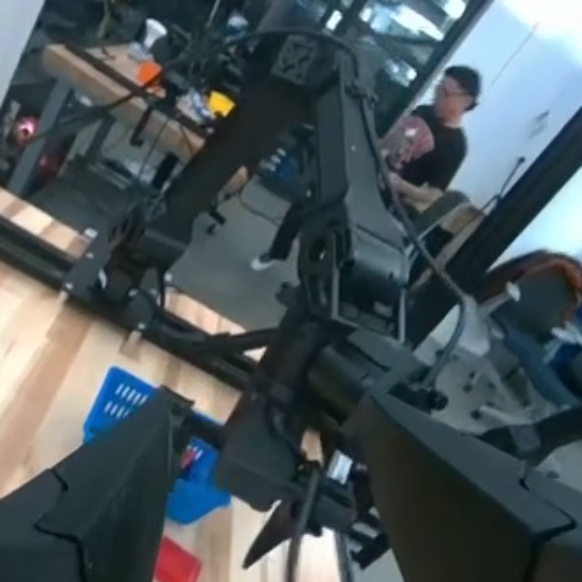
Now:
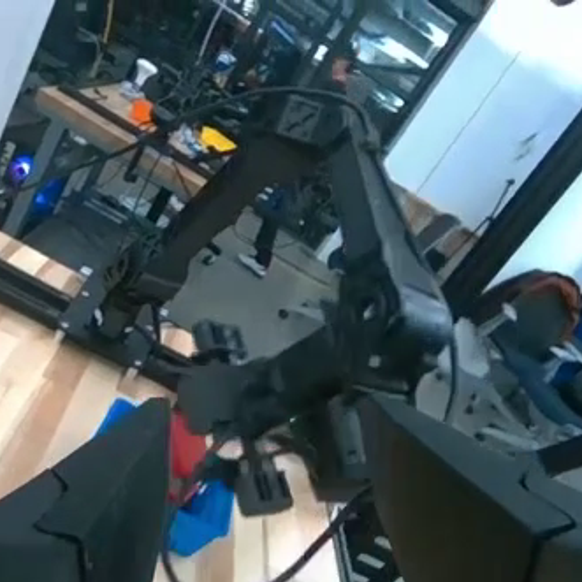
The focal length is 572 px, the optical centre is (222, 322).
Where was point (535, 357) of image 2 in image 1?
[536, 337]
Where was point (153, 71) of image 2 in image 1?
[163, 32]
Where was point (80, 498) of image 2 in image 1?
on the gripper
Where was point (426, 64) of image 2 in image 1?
[441, 35]
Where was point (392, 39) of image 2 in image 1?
[408, 7]
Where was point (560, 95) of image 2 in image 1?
[575, 71]
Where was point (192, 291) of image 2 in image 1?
[196, 258]
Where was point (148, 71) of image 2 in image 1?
[157, 32]
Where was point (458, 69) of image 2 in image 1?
[473, 41]
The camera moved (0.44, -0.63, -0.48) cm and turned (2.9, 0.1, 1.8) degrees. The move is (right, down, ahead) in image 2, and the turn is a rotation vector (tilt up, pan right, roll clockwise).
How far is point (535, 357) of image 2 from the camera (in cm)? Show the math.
Same point in image 1: (536, 337)
Lens distortion: small
With the camera's turn undone = (536, 337) rotated by (-2.9, -0.1, -1.8) degrees = (536, 356)
Parallax in x = 536 - 535 = 1 px, too small to triangulate
Depth by eye ~ 452.0 cm
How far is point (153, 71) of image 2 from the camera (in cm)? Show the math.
Same point in image 1: (163, 32)
Lens distortion: small
With the camera's turn undone = (163, 32) rotated by (-2.9, -0.1, -1.8) degrees = (155, 69)
Parallax in x = 155 - 153 = 2 px, too small to triangulate
Depth by eye ~ 250.6 cm
